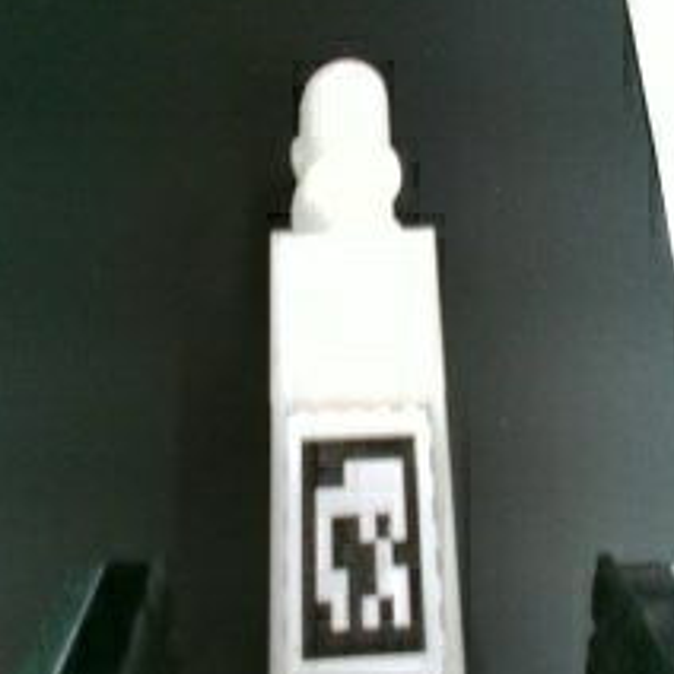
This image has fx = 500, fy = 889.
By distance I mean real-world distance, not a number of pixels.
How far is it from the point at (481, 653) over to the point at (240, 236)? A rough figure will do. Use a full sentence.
Measured point to point, the point at (481, 653) and the point at (240, 236) are 80 mm apart.
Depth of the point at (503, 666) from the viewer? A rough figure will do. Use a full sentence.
The point at (503, 666) is at a depth of 109 mm.
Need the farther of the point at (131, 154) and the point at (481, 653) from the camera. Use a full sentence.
Between the point at (131, 154) and the point at (481, 653), the object deeper in the scene is the point at (131, 154).
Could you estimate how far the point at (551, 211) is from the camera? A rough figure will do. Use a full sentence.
The point at (551, 211) lies at roughly 132 mm from the camera.
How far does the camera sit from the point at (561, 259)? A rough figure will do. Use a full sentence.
Looking through the camera, the point at (561, 259) is about 129 mm away.
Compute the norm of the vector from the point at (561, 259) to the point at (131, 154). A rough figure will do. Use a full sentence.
The Euclidean distance from the point at (561, 259) to the point at (131, 154) measures 112 mm.
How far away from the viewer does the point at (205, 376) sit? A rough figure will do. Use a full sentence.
The distance between the lens and the point at (205, 376) is 120 mm.
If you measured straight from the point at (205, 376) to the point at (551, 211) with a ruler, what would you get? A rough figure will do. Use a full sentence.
The straight-line distance between the point at (205, 376) and the point at (551, 211) is 92 mm.
